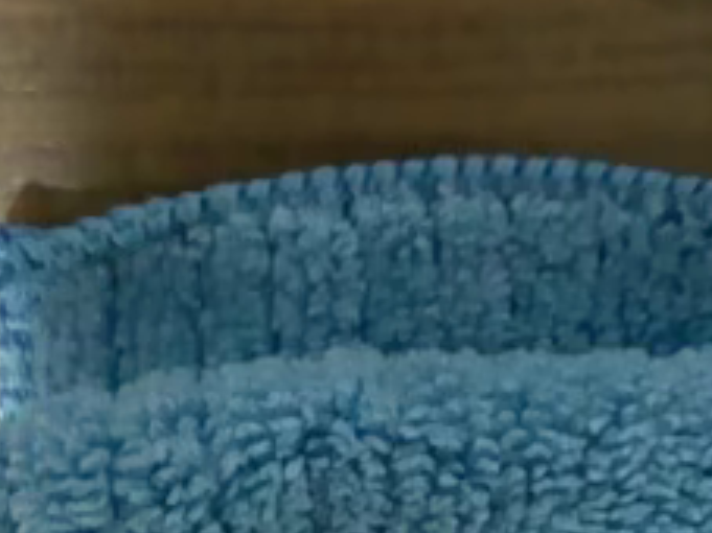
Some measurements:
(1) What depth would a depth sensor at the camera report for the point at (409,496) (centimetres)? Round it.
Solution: The point at (409,496) lies at roughly 9 centimetres from the camera.
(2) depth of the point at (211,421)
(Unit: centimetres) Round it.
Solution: Measured from the camera, the point at (211,421) is 8 centimetres away.
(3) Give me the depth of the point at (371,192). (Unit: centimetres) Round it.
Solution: Seen from the camera, the point at (371,192) lies at a depth of 9 centimetres.
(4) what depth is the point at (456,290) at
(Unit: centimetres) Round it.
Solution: The distance from the camera to the point at (456,290) comes out to 9 centimetres.
